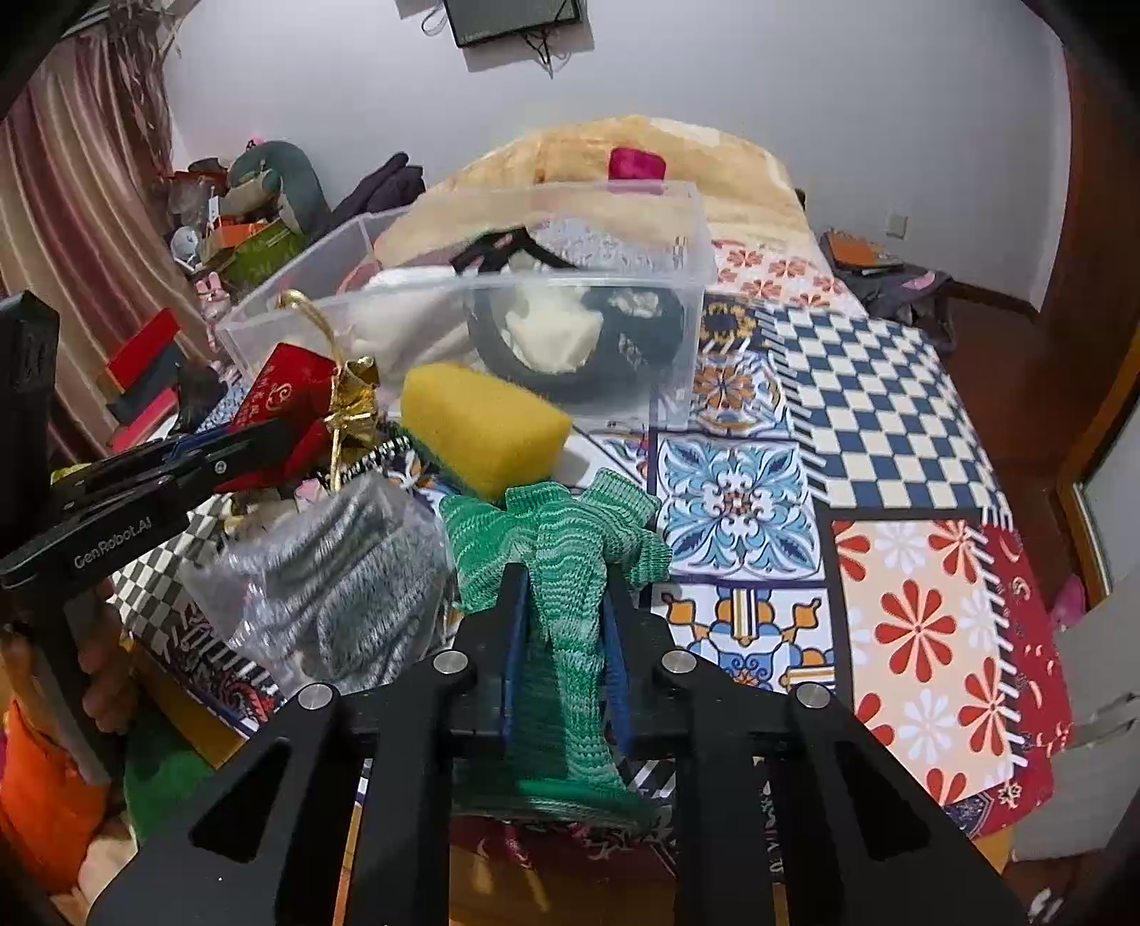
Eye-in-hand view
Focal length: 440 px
From this photo, how wide is the yellow sponge?
Maybe 40mm.
Determine the distance from the yellow sponge seen at [484, 429] to the patterned patchwork cover seen at [837, 526].
Around 138mm.
The bagged grey knit seen at [338, 596] and the patterned patchwork cover seen at [837, 526]: which one is nearer to the camera?
The bagged grey knit is the nearer one.
Find the distance between the yellow sponge and the camera.
148mm, roughly.
